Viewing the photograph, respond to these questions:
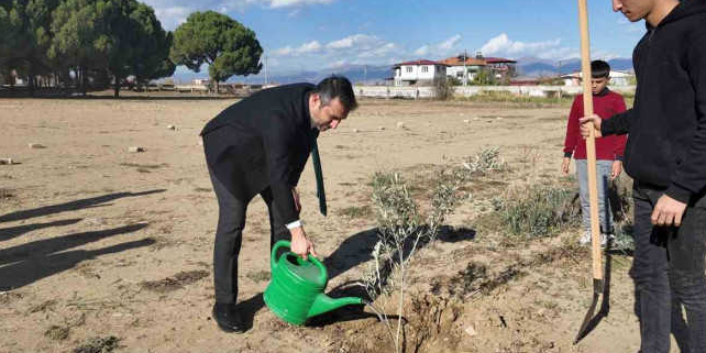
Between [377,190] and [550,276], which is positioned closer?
[377,190]

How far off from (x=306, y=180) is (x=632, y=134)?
22.2 feet

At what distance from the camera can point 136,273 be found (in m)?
4.60

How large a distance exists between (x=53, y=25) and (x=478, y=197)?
132 ft

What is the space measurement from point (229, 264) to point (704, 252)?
107 inches

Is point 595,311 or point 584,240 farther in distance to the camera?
point 584,240

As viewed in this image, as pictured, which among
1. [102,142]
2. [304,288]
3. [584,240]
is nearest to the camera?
[304,288]

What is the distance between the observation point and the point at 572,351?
3.25m

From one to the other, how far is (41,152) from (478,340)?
1032cm

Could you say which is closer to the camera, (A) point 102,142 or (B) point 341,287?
(B) point 341,287

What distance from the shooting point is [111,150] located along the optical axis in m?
11.6

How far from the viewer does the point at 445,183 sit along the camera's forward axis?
153 inches

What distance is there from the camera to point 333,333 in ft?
11.6

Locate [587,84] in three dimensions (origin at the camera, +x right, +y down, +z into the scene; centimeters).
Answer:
(133, -52, 304)

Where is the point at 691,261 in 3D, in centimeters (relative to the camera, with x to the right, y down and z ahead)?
(159, 40, 248)

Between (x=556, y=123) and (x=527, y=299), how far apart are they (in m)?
18.9

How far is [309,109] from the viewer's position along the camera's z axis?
3.41 metres

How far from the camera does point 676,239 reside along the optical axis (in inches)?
99.2

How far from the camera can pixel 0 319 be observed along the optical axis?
369 cm

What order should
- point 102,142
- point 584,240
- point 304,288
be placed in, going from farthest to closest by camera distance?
point 102,142 > point 584,240 > point 304,288

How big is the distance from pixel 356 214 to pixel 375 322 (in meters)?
2.94

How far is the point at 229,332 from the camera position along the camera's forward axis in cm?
357

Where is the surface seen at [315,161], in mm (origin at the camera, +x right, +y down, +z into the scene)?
(-275, -110, 3944)
